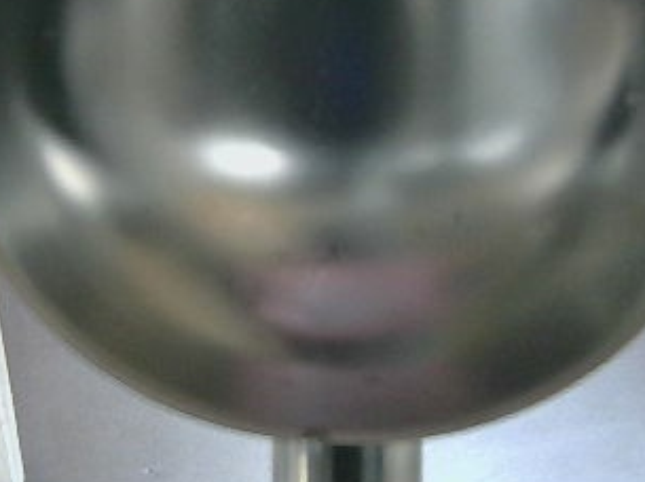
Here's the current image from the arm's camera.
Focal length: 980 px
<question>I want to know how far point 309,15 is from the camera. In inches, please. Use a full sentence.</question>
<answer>In this image, the depth of point 309,15 is roughly 3.6 in.</answer>
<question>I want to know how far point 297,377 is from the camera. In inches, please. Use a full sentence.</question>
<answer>In this image, the depth of point 297,377 is roughly 3.4 in.</answer>
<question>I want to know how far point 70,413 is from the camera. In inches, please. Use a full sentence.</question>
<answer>In this image, the depth of point 70,413 is roughly 18.7 in.</answer>
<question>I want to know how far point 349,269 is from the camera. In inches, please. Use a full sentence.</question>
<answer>In this image, the depth of point 349,269 is roughly 3.5 in.</answer>
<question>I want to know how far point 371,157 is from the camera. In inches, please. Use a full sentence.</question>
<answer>In this image, the depth of point 371,157 is roughly 3.5 in.</answer>
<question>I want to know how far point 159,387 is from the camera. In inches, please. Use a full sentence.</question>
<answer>In this image, the depth of point 159,387 is roughly 3.6 in.</answer>
